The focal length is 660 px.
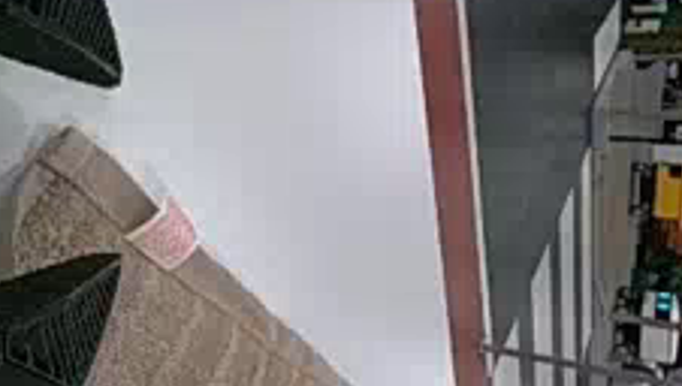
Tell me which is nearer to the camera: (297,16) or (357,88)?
(297,16)

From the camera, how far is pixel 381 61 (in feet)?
1.328

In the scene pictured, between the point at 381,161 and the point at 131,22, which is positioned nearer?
the point at 131,22

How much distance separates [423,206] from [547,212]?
451.9 centimetres

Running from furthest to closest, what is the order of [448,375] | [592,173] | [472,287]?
[592,173], [472,287], [448,375]

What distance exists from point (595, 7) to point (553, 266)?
268.0 centimetres

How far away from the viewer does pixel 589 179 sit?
618.1cm

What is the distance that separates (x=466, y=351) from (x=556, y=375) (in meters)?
2.393

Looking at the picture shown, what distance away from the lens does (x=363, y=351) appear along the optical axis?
0.413 metres

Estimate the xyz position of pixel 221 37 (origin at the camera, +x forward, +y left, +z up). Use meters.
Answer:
(0.276, 0.051, 0.066)

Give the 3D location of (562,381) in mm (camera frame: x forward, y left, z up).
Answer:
(5665, -1916, -1627)

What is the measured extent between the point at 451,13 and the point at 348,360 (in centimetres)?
265.9

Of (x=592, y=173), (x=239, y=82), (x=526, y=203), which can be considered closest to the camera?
(x=239, y=82)

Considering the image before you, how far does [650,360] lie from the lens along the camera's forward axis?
7.494 meters

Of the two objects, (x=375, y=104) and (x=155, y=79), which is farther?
(x=375, y=104)

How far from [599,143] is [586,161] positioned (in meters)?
0.460

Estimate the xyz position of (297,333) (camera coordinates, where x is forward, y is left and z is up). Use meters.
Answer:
(0.343, 0.023, -0.073)

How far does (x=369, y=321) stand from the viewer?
0.418 meters

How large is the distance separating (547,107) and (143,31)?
15.142 feet

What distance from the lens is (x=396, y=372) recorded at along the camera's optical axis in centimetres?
46.4

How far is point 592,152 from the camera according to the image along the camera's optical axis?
618.9 centimetres

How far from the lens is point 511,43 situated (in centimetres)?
368.5

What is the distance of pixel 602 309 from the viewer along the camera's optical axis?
7.320 metres
